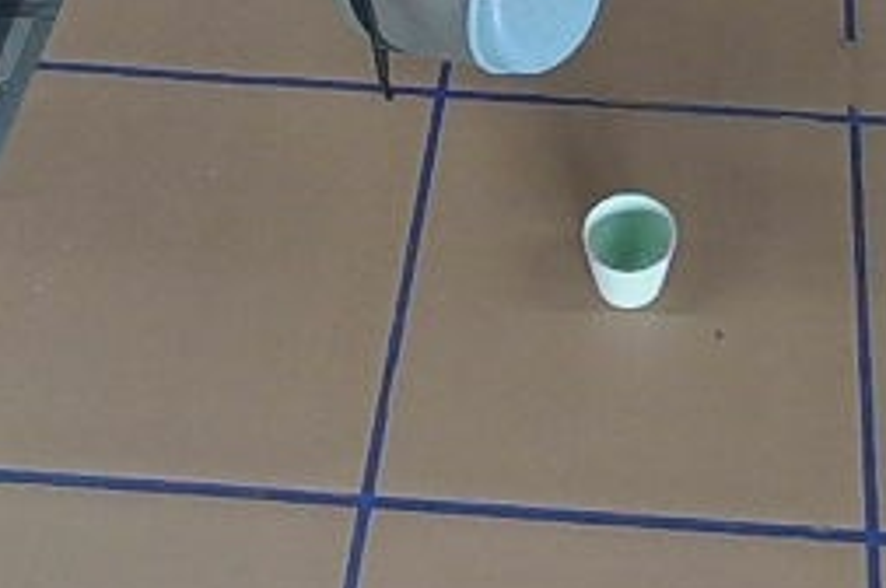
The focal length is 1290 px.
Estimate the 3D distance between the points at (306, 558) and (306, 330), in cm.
19.5
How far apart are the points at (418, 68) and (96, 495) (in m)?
0.48
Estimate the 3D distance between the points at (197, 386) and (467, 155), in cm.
31.4
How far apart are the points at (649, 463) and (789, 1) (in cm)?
51.1
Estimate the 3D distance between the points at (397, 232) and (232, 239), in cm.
14.7
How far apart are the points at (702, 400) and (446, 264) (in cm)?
25.7
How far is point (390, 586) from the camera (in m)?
0.98
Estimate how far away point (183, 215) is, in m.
1.17
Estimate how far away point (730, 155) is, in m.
1.21
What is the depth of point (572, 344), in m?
1.10
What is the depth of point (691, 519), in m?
1.01
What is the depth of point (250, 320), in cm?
111.4
